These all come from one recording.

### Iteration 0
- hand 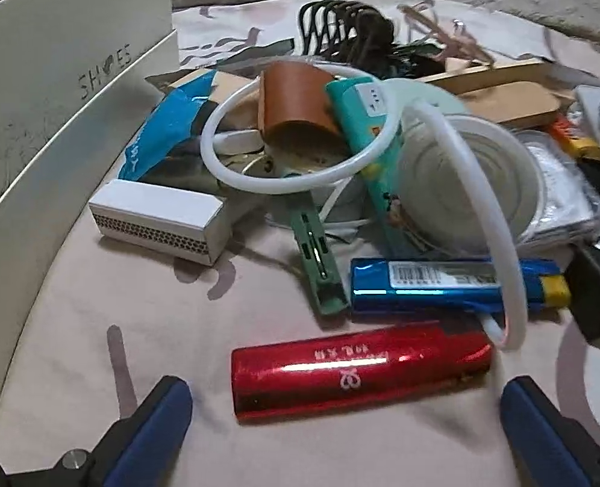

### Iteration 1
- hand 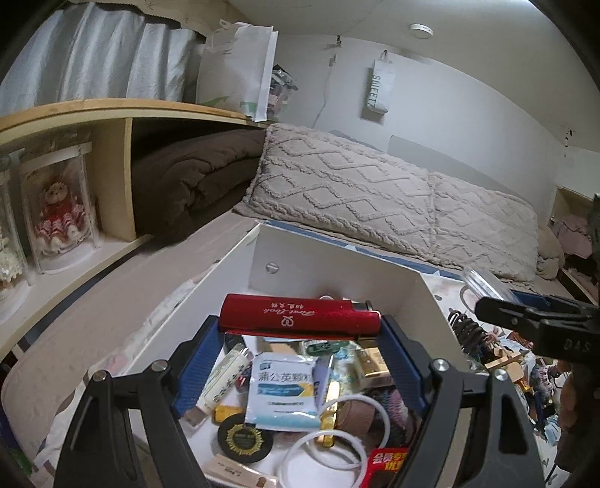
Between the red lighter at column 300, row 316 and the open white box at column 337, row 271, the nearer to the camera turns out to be the red lighter.
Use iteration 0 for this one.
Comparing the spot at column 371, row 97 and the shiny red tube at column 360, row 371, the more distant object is the spot at column 371, row 97.
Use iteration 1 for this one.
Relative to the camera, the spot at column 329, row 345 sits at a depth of 26.6 cm.
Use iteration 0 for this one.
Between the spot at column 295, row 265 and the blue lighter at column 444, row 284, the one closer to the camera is the blue lighter at column 444, row 284.
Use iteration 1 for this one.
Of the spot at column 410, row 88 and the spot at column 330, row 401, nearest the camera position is the spot at column 330, row 401.
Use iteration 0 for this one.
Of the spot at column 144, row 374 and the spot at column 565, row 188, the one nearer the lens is the spot at column 144, row 374.
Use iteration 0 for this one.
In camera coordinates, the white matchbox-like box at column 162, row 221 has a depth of 13.0 cm.
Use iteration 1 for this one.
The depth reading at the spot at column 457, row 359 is 17.2 cm.
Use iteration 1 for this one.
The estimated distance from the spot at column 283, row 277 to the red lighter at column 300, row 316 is 25.3 cm.
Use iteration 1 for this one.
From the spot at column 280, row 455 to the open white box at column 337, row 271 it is 25.7 cm.
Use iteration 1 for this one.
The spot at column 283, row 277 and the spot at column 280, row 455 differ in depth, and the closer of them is the spot at column 280, row 455.
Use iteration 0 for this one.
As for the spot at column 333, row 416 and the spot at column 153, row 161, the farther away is the spot at column 153, row 161.
